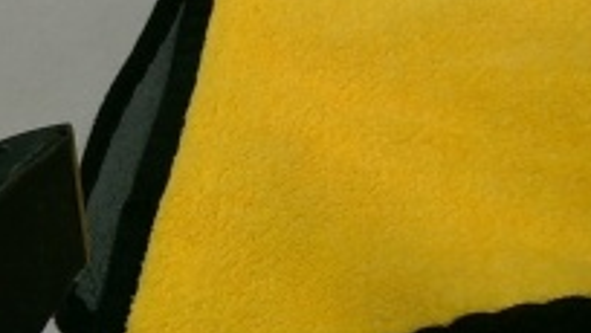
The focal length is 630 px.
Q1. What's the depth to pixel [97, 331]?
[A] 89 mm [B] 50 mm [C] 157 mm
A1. [C]

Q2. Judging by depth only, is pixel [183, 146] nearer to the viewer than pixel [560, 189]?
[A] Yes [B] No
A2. [B]

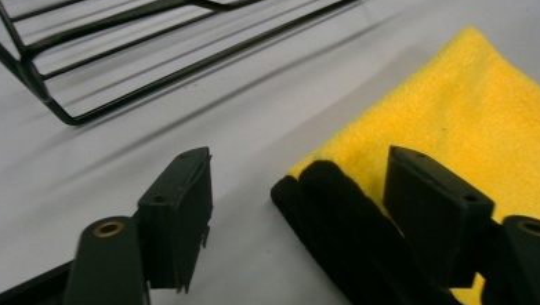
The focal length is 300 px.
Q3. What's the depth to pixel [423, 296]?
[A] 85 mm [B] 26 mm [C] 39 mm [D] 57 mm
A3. [A]

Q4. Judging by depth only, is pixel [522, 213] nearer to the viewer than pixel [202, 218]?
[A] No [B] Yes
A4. [A]

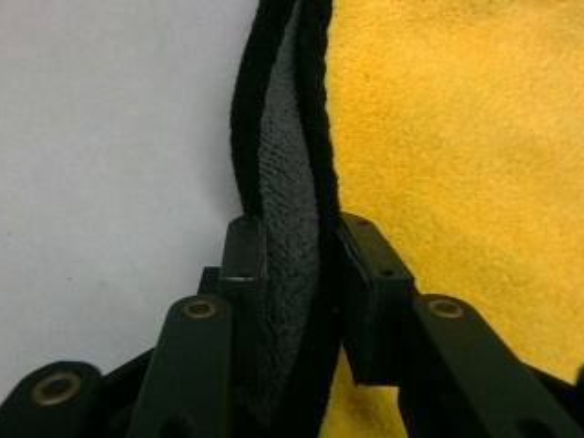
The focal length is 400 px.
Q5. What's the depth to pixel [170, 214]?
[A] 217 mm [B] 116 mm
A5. [B]

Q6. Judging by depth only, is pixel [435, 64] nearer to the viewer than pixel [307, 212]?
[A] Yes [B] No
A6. [B]

